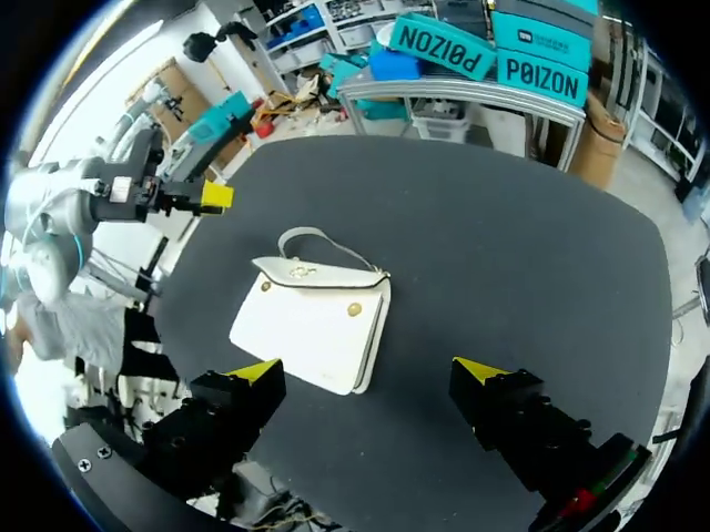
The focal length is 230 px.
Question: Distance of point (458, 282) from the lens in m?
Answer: 0.294 m

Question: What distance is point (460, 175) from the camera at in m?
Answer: 0.367 m

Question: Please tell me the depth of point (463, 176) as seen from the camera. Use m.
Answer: 0.365 m

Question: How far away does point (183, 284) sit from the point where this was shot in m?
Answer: 0.483 m

